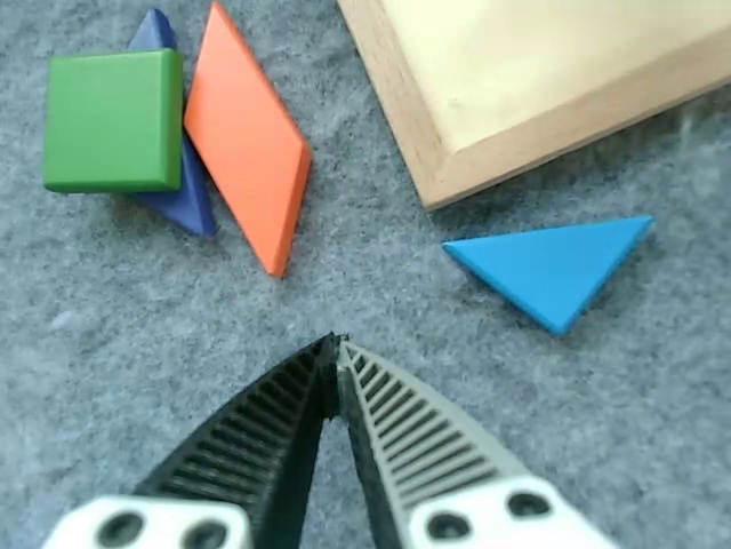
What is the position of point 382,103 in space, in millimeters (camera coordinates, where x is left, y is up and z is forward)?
(-4, 41, 125)

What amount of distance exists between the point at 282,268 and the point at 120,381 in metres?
0.056

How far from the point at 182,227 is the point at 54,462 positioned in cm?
7.5

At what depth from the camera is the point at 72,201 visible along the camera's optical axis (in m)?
0.147

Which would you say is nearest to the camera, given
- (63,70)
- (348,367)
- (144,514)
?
(144,514)

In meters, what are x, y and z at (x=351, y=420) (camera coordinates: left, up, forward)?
(0.003, -0.029, 0.103)

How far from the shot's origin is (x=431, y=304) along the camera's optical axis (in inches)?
4.94

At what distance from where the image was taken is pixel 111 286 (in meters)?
0.143

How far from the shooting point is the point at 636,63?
117 millimetres

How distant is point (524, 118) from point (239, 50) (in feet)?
0.237

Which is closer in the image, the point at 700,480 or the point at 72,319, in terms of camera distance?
the point at 700,480

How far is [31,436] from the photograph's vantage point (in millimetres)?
146

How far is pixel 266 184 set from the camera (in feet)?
0.417

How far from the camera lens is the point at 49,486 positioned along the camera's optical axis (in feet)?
0.472

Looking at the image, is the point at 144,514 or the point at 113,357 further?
the point at 113,357

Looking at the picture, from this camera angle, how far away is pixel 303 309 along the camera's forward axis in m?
0.132

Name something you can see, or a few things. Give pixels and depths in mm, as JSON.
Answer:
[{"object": "light blue triangle", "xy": [554, 268], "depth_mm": 112}, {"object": "green square", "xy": [113, 120], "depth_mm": 127}, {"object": "orange parallelogram", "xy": [247, 137], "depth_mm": 129}]

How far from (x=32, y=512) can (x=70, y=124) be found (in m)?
0.107
